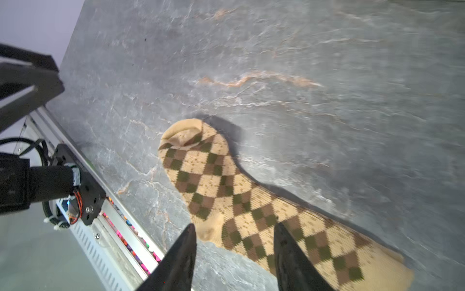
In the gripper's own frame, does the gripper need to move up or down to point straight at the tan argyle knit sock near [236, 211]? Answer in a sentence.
It's down.

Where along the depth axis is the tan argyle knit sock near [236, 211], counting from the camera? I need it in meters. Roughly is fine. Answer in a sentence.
Its depth is about 0.20m.

